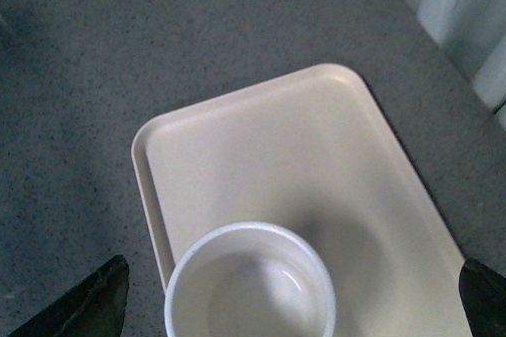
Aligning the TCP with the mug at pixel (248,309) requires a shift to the left.
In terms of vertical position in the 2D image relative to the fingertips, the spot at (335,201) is further up.
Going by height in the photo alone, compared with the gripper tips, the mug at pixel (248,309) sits lower.
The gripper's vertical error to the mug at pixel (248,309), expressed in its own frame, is 162 millimeters down.
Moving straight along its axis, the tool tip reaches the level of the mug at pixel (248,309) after 132 millimeters.
